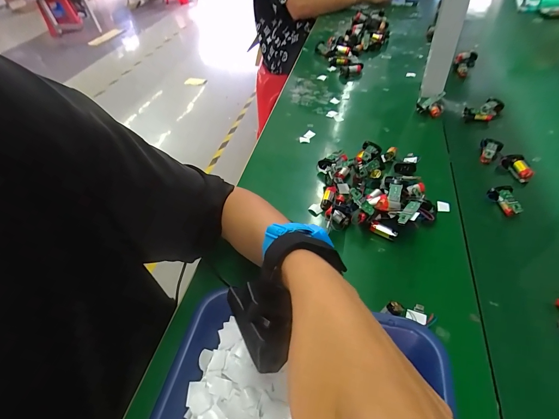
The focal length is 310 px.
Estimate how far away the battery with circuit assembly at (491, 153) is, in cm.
52.3
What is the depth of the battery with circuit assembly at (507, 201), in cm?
44.3
